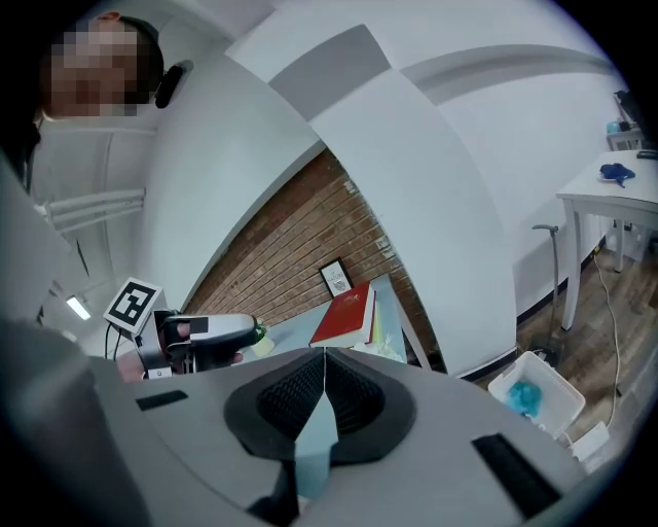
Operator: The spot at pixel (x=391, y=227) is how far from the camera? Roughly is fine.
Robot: ~53 cm
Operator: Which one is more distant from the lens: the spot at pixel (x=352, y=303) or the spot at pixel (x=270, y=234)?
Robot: the spot at pixel (x=270, y=234)
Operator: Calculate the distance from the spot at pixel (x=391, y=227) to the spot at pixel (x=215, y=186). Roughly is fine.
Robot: ~99 cm
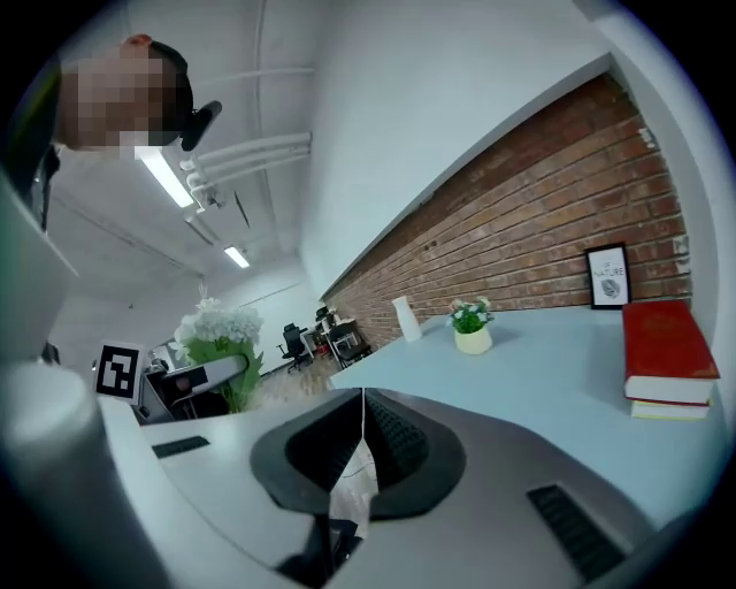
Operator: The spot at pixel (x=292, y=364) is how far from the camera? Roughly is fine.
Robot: ~451 cm
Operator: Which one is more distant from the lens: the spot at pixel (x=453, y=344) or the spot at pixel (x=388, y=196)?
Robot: the spot at pixel (x=388, y=196)
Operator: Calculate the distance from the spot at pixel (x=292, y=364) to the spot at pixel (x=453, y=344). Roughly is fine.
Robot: ~478 cm
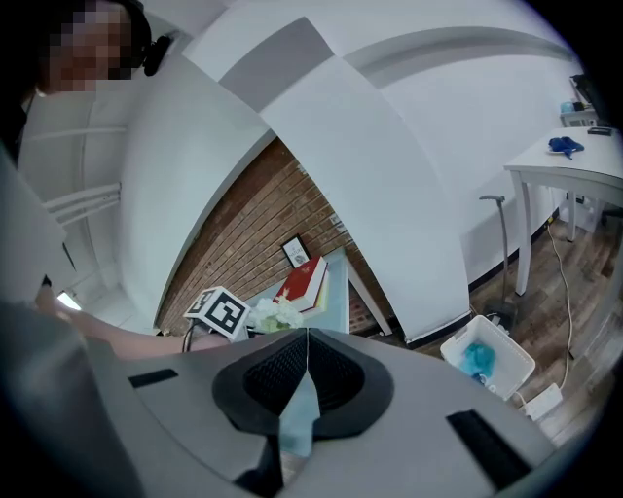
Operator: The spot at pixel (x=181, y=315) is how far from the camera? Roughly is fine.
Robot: ~184 cm
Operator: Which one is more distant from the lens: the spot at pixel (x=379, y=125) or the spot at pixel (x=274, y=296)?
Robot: the spot at pixel (x=274, y=296)
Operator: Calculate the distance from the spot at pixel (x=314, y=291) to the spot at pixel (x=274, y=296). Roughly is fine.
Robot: ~47 cm
